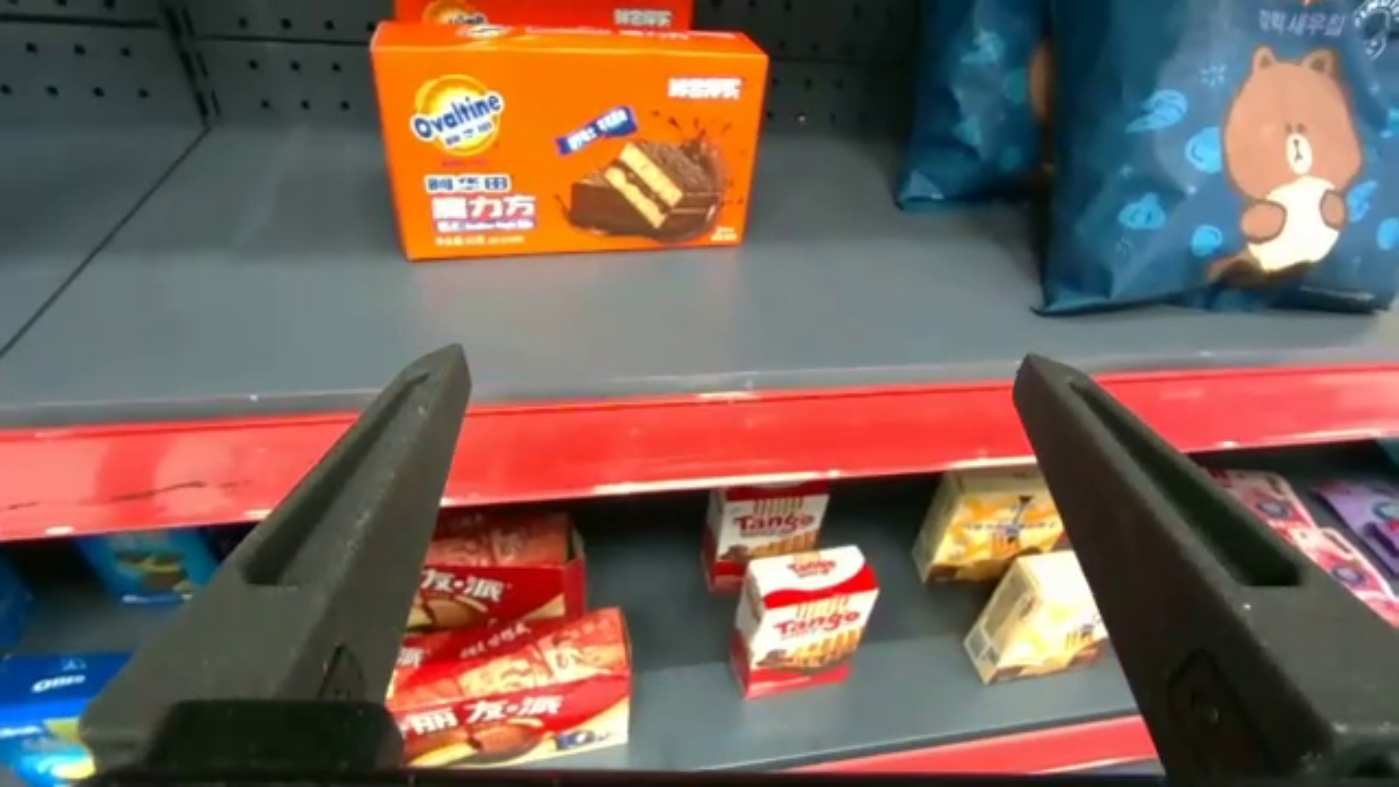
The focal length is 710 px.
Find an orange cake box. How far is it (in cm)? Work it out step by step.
Pixel: (571, 134)
Opposite edges: (385, 141), (757, 141)
Apparent span = 757 - 385 = 372 px
True span ≈ 17.2 cm
Distance = focal length · true span / apparent span = 710 · 17.2 / 372 = 32.8 cm
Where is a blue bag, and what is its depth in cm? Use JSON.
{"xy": [1227, 206], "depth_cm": 32.4}
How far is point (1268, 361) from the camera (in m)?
0.340
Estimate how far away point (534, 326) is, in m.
0.314
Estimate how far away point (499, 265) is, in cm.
34.9
